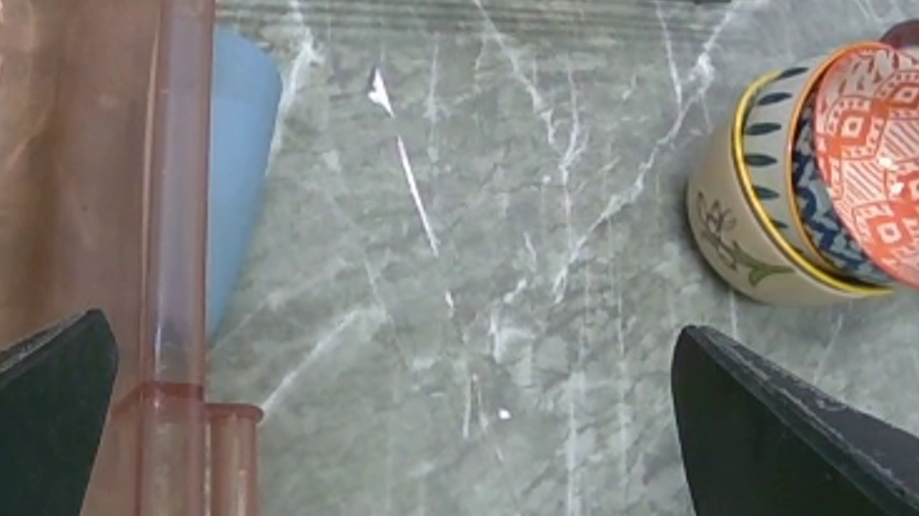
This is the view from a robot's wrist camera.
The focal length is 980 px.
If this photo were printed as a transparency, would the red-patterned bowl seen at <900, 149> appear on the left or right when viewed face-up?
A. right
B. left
A
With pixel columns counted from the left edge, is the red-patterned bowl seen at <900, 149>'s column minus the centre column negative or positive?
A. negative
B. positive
B
